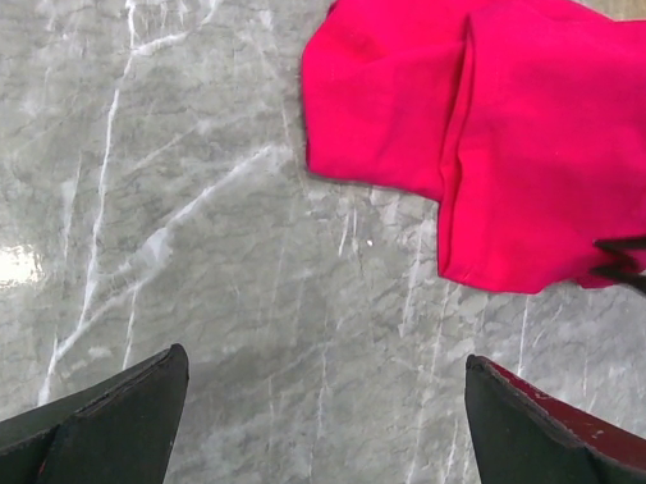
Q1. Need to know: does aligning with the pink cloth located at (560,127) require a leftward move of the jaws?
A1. no

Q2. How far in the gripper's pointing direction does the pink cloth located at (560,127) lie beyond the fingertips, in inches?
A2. 8.4

